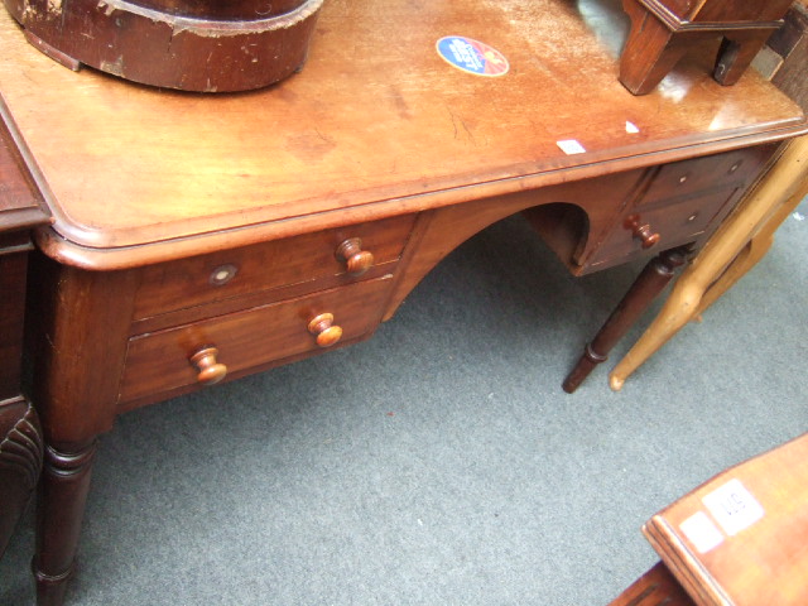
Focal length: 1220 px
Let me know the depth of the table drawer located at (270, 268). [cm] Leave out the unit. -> 138.5
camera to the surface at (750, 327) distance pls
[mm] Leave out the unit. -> 2623
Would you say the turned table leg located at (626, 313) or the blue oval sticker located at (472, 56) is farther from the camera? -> turned table leg
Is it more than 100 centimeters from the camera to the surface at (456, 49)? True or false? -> True.
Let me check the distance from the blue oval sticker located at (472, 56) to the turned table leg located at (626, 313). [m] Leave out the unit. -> 0.646
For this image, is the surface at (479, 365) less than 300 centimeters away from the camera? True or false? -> True.
